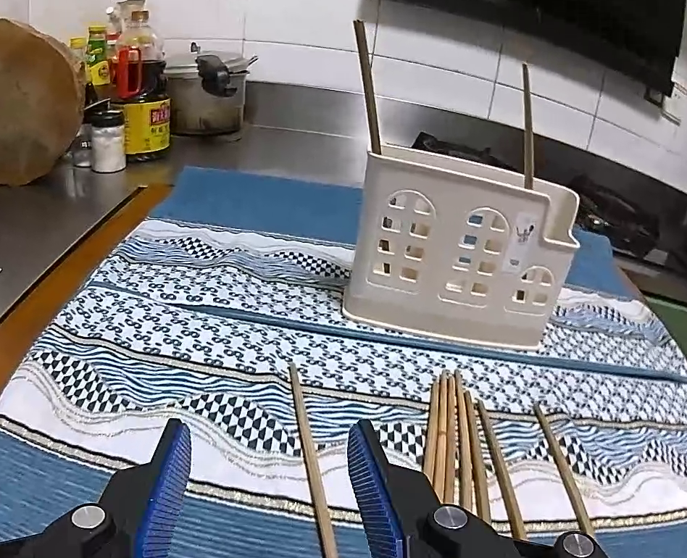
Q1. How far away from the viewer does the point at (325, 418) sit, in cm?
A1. About 29.1 centimeters

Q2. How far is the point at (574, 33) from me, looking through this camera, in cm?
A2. About 91.7 centimeters

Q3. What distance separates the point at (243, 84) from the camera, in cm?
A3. About 93.8 centimeters

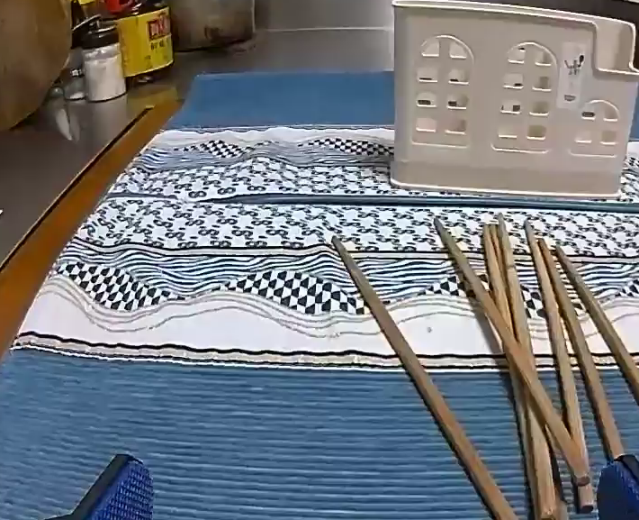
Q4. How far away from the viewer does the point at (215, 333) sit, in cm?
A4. About 30.4 centimeters

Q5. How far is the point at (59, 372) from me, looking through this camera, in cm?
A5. About 28.3 centimeters

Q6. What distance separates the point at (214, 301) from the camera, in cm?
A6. About 32.8 centimeters

